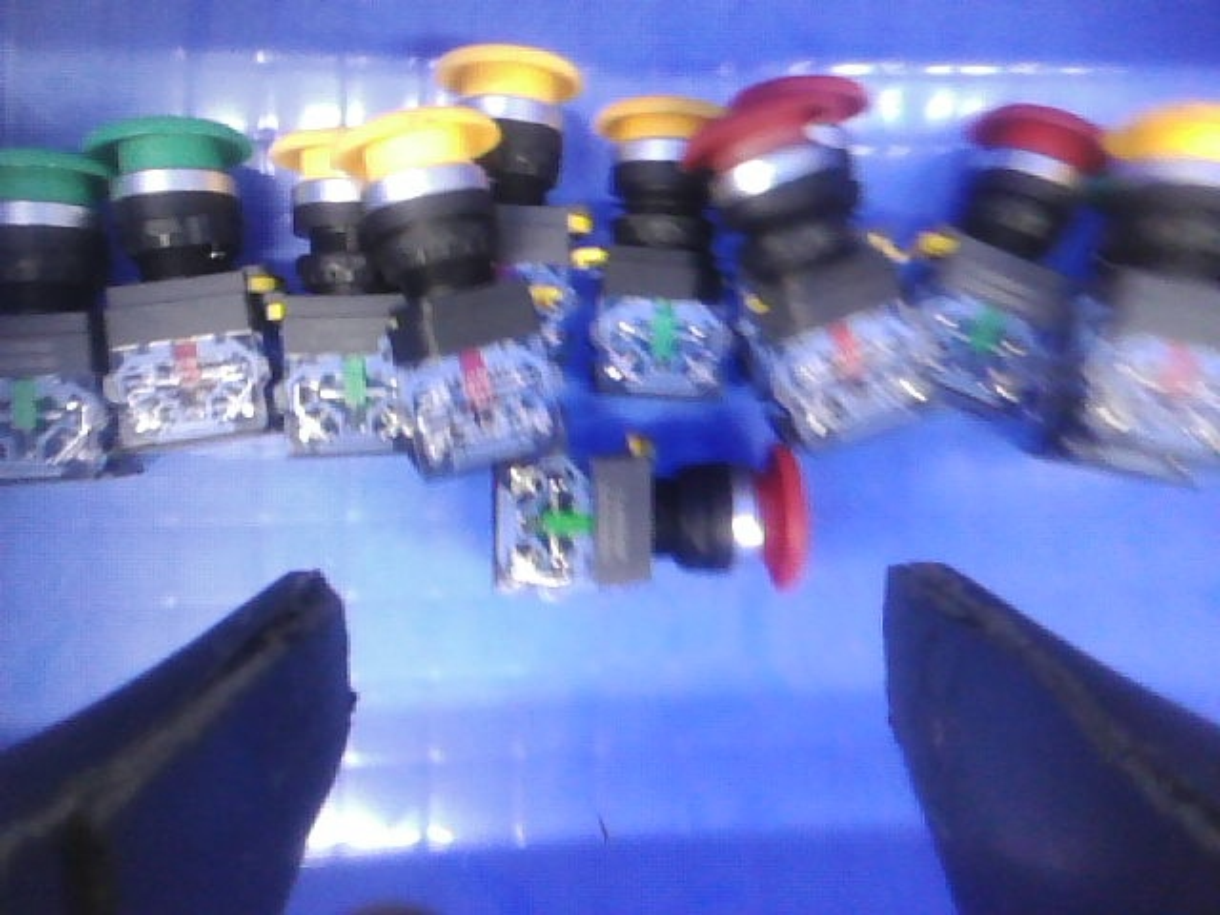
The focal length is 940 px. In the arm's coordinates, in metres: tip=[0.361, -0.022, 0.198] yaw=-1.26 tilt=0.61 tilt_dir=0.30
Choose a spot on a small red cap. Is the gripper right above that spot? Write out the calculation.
Small red cap: at (1036, 128)
Spot straight below the gripper: (587, 671)
Gap right in the image ≈ 0.105 m
Gap up in the image ≈ 0.134 m
Image right, in the arm's axes = (cos(yaw), sin(yaw)) = (cos(-1.26), sin(-1.26)) = (0.306, -0.952)
Image up, in the arm's axes = (-sin(yaw), cos(yaw)) = (0.952, 0.306)
Move = gap right × image right + gap up × image up = 0.105 × (0.306, -0.952) + 0.134 × (0.952, 0.306) = (0.160, -0.059) m
New position = tip + move = (0.361, -0.022) + (0.160, -0.059) = (0.521, -0.081) m
Length of the move = √(0.160² + (-0.059)²) = 0.171 m
Lined up (within 0.02 m)? 0.171 ≥ 0.02, so no
